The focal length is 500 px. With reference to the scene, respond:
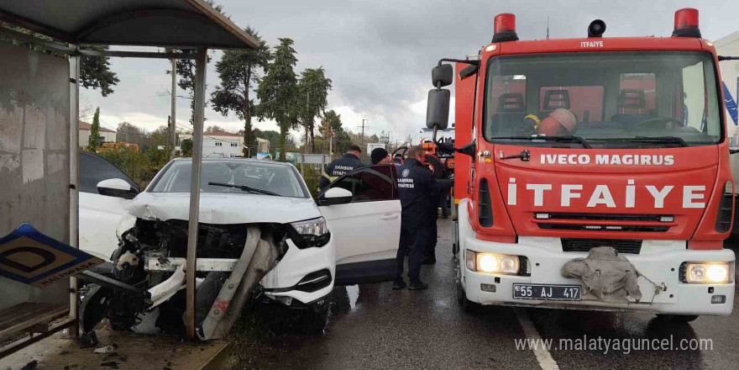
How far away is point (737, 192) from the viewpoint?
297 inches

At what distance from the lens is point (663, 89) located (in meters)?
4.20

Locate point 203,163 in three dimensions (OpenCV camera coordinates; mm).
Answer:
(-1717, -222, 5191)

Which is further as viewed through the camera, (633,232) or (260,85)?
(260,85)

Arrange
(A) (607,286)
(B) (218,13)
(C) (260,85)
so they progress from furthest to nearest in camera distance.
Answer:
1. (C) (260,85)
2. (A) (607,286)
3. (B) (218,13)

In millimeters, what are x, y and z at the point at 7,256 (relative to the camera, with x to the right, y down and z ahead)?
(-1821, 357, 2520)

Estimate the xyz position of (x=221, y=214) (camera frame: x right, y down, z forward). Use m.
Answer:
(-1.06, 0.21, 3.58)

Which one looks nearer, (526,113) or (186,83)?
(526,113)

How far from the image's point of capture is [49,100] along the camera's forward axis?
10.9 feet

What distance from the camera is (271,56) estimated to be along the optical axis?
1506 inches

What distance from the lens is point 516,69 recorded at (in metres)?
4.42

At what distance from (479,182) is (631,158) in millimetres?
1158

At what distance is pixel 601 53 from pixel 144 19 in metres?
3.64

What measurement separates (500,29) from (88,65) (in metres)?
10.4

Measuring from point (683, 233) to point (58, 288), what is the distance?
461 centimetres

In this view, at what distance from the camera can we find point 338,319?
5027 millimetres

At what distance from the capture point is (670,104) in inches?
164

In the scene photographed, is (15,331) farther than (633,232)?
No

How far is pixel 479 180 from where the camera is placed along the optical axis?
415 centimetres

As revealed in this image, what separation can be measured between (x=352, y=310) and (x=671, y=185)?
323cm

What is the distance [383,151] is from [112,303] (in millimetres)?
5580

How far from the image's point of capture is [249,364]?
3756mm

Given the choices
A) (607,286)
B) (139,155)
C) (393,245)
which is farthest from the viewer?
(139,155)
